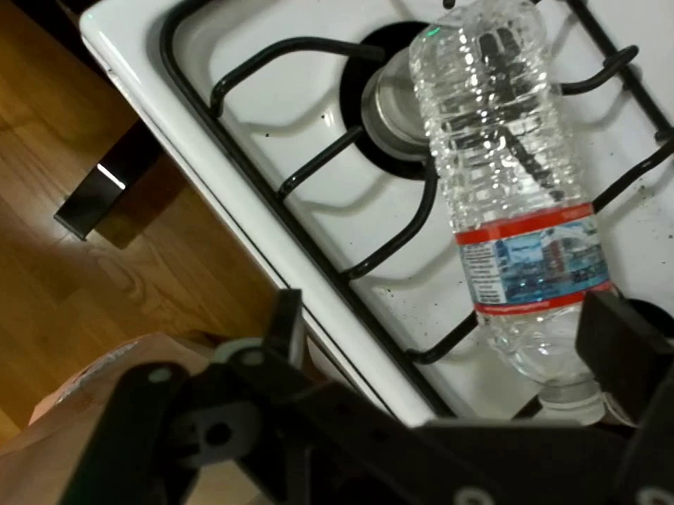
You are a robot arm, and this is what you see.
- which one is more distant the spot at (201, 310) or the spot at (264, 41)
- The spot at (201, 310).
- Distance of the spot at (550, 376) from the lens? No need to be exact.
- 233 millimeters.
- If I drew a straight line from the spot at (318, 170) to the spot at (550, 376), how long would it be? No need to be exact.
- 169 millimeters.
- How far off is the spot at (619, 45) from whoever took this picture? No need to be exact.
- 324 millimeters.
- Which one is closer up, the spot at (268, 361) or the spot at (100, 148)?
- The spot at (268, 361).
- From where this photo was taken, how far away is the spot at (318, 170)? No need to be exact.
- 309 millimeters.
